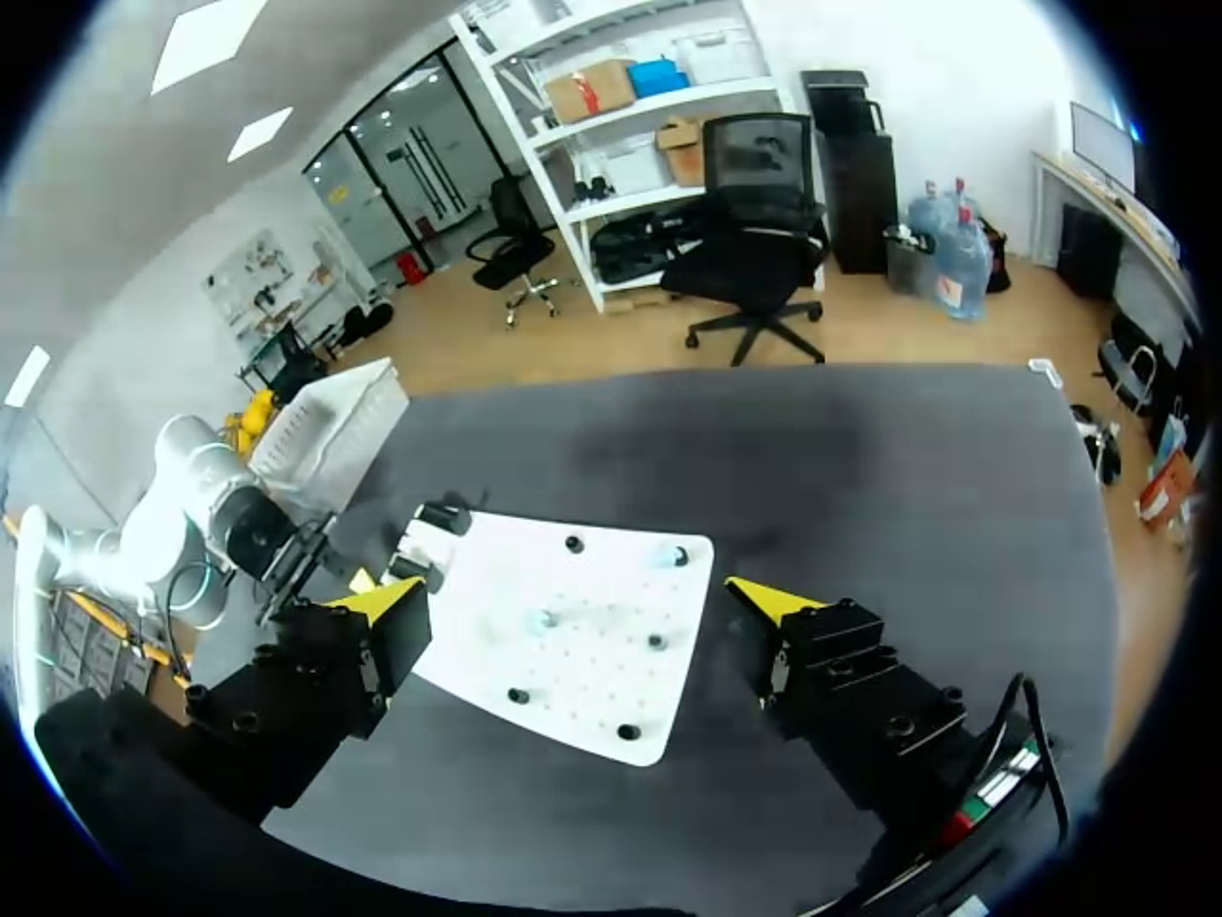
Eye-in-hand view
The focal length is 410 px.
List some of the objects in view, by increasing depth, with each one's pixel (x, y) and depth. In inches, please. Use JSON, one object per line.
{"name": "white perforated board", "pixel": [579, 637], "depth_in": 9.9}
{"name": "white plastic bin", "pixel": [317, 451], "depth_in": 25.1}
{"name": "cardboard box", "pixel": [680, 140], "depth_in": 46.9}
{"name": "black office chair", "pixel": [764, 241], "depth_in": 49.3}
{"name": "white plastic bin", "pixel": [632, 165], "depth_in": 55.3}
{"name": "white metal shelf", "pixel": [617, 203], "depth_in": 61.3}
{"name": "black office chair", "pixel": [524, 247], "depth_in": 83.8}
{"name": "black office chair", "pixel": [302, 367], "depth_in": 90.1}

